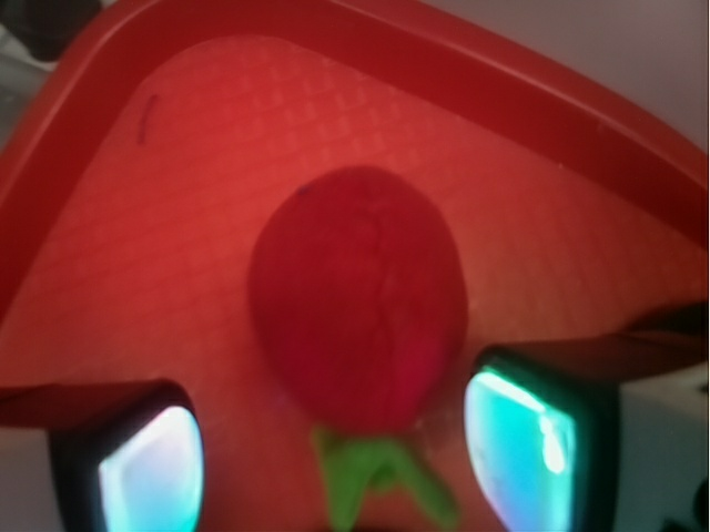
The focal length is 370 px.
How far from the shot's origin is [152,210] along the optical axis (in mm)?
131

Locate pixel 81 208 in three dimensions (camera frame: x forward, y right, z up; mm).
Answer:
(132, -96, 23)

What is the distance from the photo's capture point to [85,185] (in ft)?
0.44

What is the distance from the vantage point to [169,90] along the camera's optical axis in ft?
0.45

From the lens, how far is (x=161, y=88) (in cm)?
13.8

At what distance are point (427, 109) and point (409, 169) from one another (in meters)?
0.03

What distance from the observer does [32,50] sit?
14.6cm

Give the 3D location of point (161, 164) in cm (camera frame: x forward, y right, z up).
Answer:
(13.4, -6.5, 4.0)

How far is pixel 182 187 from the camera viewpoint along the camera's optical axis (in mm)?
132

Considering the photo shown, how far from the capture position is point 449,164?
5.18 inches

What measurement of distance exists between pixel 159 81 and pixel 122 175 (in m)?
0.04

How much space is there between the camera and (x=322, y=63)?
0.14 meters

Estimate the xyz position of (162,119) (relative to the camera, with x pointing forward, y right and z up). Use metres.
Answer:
(0.136, -0.067, 0.058)

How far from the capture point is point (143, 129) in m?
0.14
